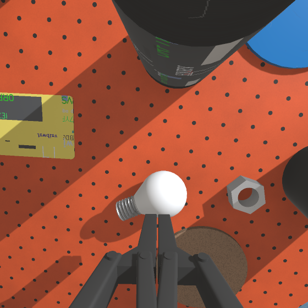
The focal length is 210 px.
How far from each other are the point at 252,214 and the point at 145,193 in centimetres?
10.2

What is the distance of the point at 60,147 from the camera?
184 mm

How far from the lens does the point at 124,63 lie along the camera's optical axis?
0.551 ft

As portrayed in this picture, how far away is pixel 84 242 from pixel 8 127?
0.409 feet

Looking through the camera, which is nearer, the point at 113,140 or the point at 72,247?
the point at 113,140

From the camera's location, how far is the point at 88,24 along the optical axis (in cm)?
16.4

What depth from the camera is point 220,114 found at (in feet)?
0.56

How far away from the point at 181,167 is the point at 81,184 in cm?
9.1

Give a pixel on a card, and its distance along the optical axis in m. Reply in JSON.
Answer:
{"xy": [37, 125], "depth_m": 0.181}

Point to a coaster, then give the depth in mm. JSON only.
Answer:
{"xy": [220, 253], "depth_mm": 192}

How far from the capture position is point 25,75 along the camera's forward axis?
0.17 meters

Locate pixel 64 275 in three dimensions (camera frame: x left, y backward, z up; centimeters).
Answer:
(8.9, -21.1, -12.2)

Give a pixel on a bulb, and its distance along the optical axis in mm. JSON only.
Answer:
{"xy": [155, 196], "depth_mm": 151}

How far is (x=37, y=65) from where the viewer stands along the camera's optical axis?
0.17 meters

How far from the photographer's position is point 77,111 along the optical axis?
0.582 feet

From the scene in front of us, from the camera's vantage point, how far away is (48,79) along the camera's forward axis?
174 mm

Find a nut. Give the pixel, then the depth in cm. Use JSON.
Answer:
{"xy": [250, 202], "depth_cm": 17.8}

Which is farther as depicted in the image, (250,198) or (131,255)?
(250,198)

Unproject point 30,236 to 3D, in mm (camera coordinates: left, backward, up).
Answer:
(120, -204, -80)

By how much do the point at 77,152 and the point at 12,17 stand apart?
11.7cm

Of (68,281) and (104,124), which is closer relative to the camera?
(104,124)
